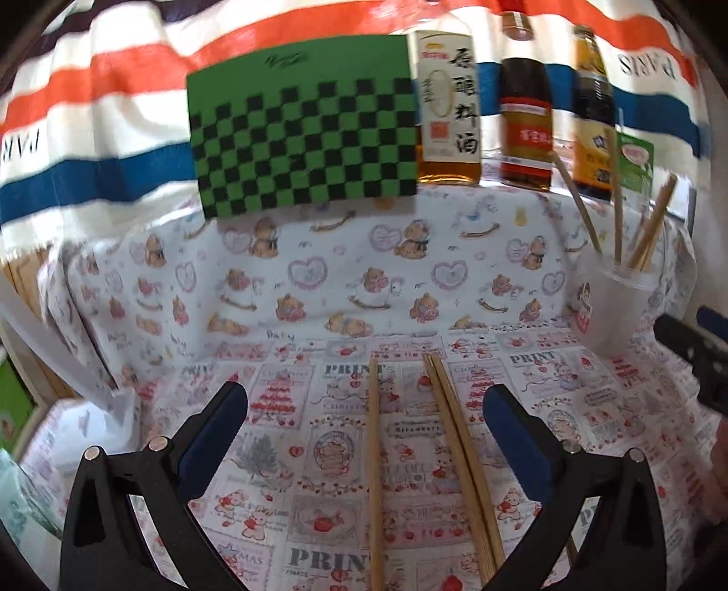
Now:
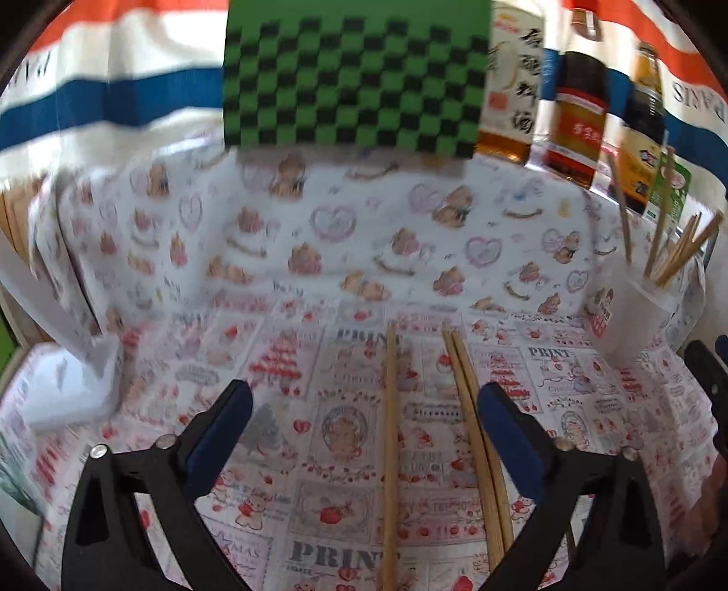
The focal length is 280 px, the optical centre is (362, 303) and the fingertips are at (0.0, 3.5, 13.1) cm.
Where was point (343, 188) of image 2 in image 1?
[311, 241]
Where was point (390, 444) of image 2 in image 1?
[374, 458]
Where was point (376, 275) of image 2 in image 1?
[355, 313]
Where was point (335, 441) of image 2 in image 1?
[325, 461]
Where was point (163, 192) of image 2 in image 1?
[160, 260]
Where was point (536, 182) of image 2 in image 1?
[488, 199]
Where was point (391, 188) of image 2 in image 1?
[353, 234]
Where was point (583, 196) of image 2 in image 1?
[540, 199]
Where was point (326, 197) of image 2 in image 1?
[298, 251]
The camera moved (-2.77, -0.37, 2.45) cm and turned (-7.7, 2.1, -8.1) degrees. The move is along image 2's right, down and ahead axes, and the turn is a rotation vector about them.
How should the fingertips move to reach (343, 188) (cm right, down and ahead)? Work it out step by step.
Same point in image 1: (311, 241)
Lens distortion: small
Corrected for the turn = (311, 241) rotated by (7.7, -2.1, 8.1) degrees = (310, 192)
Disparity in x = 310 - 343 = -33 px
Pixels from centre = 310 - 362 = -52 px
Depth = (focal length * move right - pixels from centre * move ahead) / disparity = (280 * (-2.77) - (-52) * 2.45) / (-33) = (-775.6 - (-127.4)) / (-33) = -648.2 / (-33) = 19.6 cm
Right of the camera: about -1.5 cm
Down from the camera: about -8.7 cm
From the fingertips = (right, down, depth) - fingertips = (-1.5, -8.7, 19.6) - (0.0, 3.5, 13.1) = (-1.5, -12.2, 6.5) cm
Is that point where the fingertips would close? no
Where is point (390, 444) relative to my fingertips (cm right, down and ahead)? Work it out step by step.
Same point in image 1: (374, 458)
Lens distortion: too large to triangulate
Estimated depth: about 15.1 cm
Right of the camera: about 1.7 cm
Down from the camera: about 8.3 cm
From the fingertips = (right, down, depth) - fingertips = (1.7, 8.3, 15.1) - (0.0, 3.5, 13.1) = (1.7, 4.8, 2.0) cm
Is that point where the fingertips would close? no
